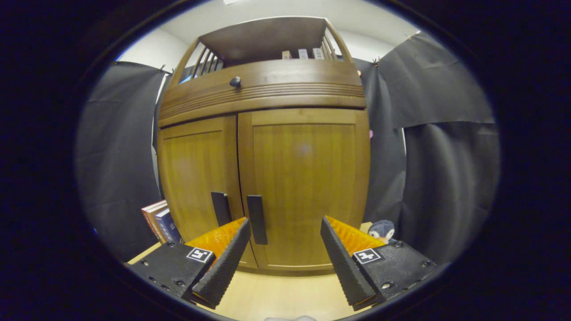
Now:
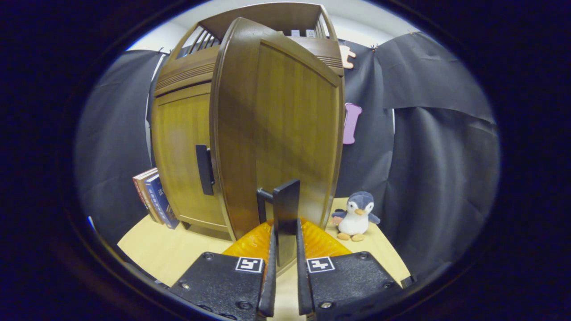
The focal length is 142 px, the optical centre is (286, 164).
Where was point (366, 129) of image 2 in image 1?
[378, 152]
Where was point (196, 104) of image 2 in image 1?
[205, 143]
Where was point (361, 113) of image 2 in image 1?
[372, 136]
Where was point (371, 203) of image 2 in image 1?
[392, 230]
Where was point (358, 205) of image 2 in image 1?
[380, 233]
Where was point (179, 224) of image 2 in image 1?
hidden
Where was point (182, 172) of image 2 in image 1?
[196, 213]
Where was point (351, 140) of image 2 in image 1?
hidden
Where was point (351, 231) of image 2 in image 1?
hidden
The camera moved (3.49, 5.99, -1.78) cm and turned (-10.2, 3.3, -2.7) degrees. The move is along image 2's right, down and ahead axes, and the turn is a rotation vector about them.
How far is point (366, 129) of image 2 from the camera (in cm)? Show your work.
Same point in image 1: (378, 152)
Lens distortion: too large to triangulate
Estimated depth ≈ 84.1 cm
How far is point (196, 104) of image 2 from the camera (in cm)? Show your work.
Same point in image 1: (205, 143)
Lens distortion: too large to triangulate
Estimated depth ≈ 27.9 cm
